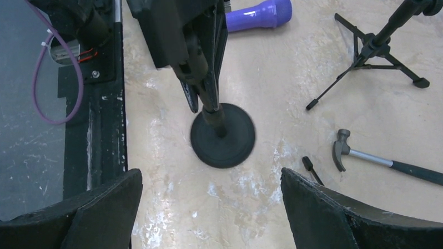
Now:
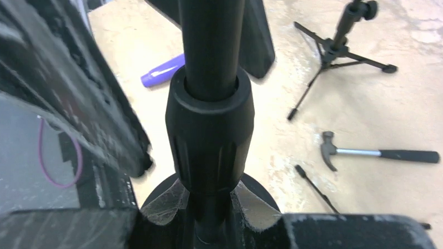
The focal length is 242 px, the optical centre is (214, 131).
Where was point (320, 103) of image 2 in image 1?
[342, 101]
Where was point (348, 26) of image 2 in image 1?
[403, 20]
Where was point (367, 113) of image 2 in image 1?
[387, 121]
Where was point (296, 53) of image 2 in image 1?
[330, 45]
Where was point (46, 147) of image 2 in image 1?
[43, 78]
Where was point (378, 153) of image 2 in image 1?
[390, 163]
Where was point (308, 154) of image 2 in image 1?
[318, 148]
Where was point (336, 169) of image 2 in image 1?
[344, 170]
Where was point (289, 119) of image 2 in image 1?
[307, 109]
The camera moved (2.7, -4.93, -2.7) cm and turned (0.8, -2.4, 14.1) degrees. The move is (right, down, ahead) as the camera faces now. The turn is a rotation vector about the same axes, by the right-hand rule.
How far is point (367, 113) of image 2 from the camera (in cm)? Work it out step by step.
Same point in image 1: (387, 121)
Lens distortion: small
With the camera's turn undone = (387, 121) rotated by (-0.8, 2.4, -14.1) degrees = (395, 80)
Disparity in y = 80 - 113 = -33 px
Pixels from centre = 80 - 131 = -51 px
Depth = (focal length * move down - pixels from centre * move ahead) / disparity = (242 * (-4.93) - (-51) * (-2.7)) / (-33) = (-1193.06 - 137.7) / (-33) = -1330.76 / (-33) = 40.3 cm
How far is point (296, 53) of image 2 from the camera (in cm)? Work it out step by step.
Same point in image 1: (330, 45)
Lens distortion: small
With the camera's turn undone = (330, 45) rotated by (-0.8, 2.4, -14.1) degrees = (317, 20)
Disparity in y = 20 - 53 = -33 px
Pixels from centre = 20 - 131 = -111 px
Depth = (focal length * move down - pixels from centre * move ahead) / disparity = (242 * (-4.93) - (-111) * (-2.7)) / (-33) = (-1193.06 - 299.7) / (-33) = -1492.76 / (-33) = 45.2 cm
